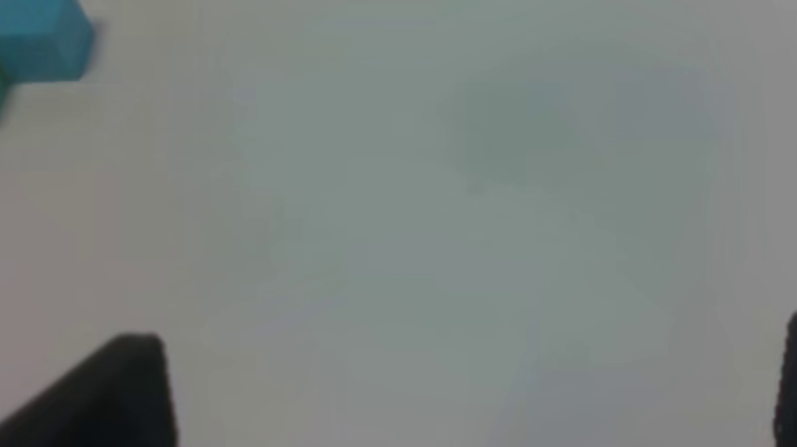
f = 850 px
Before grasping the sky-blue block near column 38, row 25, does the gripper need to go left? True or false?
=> true
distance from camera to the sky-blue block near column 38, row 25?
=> Roughly 39.7 cm from the viewpoint.
